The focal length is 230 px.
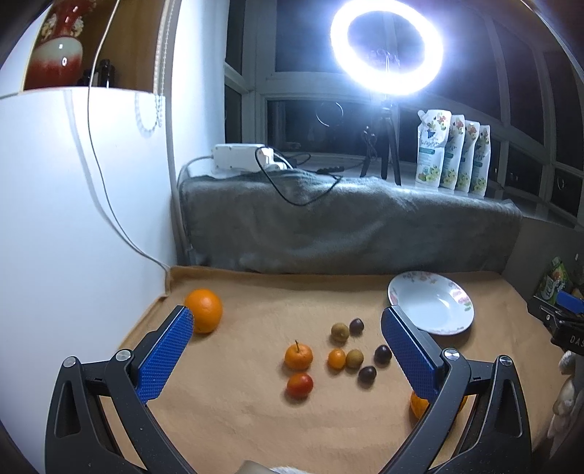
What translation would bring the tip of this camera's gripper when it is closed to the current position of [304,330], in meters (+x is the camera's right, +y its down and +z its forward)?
(0.025, 0.103, 0.198)

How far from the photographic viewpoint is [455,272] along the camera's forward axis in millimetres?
418

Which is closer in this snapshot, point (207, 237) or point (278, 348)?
point (278, 348)

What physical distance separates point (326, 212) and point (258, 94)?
0.884 metres

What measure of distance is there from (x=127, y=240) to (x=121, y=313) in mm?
115

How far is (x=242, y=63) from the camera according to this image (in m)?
0.825

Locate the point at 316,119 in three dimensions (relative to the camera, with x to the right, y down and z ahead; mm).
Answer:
(145, -622, 1010)

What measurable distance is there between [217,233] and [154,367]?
1.253ft

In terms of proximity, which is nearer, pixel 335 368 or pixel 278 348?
pixel 335 368

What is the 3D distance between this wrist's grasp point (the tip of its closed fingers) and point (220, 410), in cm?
19.5

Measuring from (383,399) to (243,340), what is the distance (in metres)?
0.215

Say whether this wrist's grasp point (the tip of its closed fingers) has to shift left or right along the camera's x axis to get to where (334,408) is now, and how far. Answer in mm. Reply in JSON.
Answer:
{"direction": "right", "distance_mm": 55}

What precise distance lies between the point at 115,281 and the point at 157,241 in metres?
0.130

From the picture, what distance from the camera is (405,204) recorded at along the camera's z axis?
365 millimetres

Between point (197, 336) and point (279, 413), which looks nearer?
point (279, 413)

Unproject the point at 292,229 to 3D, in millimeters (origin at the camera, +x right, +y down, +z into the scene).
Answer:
(8, -22, 397)

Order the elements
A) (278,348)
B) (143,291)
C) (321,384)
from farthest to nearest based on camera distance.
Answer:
(143,291) > (278,348) > (321,384)

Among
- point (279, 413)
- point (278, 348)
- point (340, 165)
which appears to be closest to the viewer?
point (279, 413)

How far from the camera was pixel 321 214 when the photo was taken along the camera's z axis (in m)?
0.388

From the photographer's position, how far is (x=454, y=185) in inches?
19.52

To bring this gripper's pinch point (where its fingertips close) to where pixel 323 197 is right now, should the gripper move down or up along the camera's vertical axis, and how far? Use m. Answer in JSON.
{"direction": "up", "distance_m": 0.113}

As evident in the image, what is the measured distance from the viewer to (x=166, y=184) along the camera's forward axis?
38.5 centimetres

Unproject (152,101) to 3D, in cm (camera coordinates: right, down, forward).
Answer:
(-24.4, -25.4, 29.0)

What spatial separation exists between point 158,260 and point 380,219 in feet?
1.373

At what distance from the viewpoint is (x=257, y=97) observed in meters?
0.929

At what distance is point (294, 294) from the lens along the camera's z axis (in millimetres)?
405

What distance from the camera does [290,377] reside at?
10.00 inches
